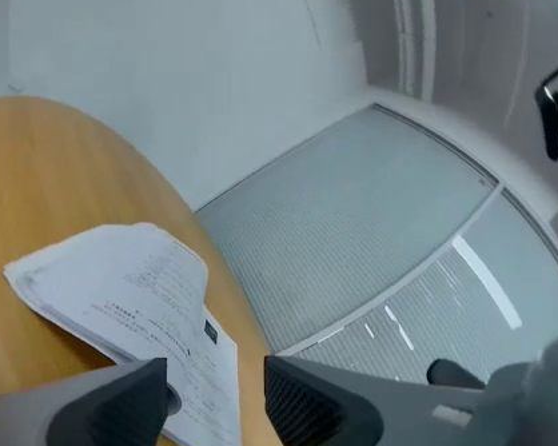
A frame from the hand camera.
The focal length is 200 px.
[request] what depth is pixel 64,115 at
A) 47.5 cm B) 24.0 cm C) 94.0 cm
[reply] B
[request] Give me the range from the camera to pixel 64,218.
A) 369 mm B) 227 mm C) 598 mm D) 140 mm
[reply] D
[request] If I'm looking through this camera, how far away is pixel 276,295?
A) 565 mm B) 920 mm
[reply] B
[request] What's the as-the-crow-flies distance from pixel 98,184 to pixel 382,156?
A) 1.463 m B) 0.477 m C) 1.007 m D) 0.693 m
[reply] A
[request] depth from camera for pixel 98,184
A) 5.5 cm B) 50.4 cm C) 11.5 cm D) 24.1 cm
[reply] D
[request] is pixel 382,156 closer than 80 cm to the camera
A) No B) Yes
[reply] A
